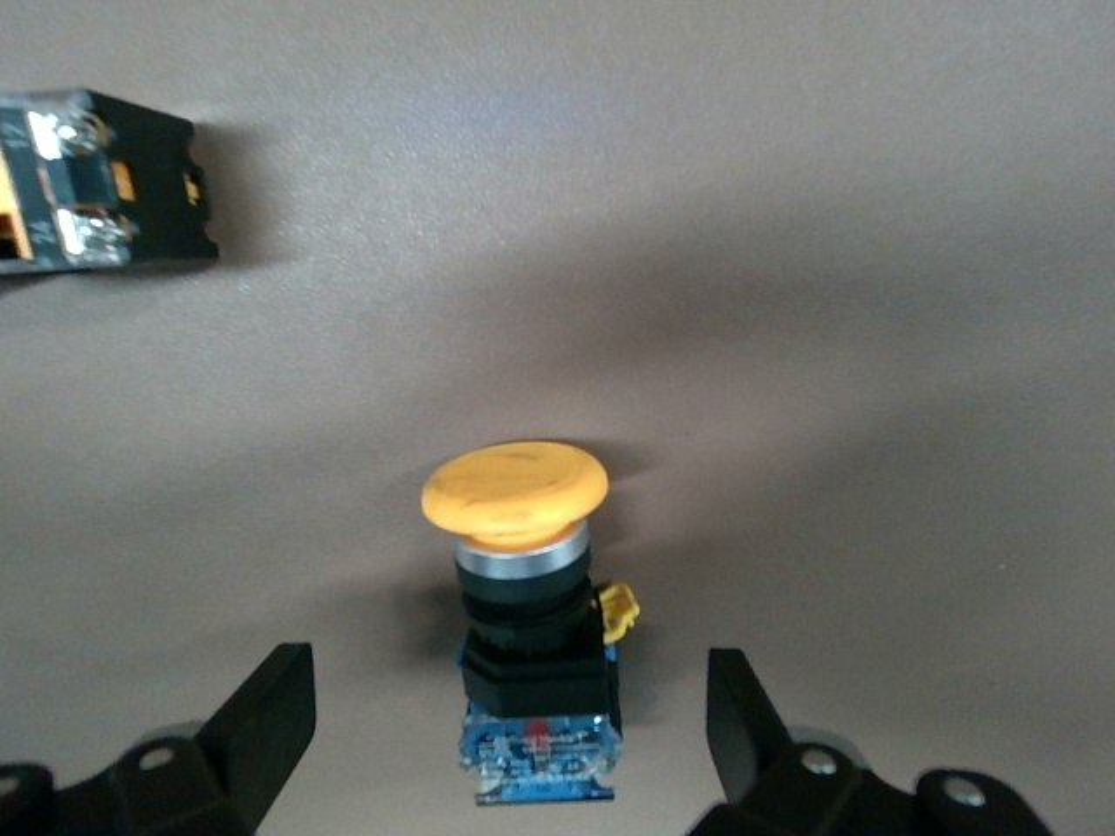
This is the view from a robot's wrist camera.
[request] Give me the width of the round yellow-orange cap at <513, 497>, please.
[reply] Approximately 37 millimeters.
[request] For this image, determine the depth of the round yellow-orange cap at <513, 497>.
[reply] Somewhere near 130 millimeters.
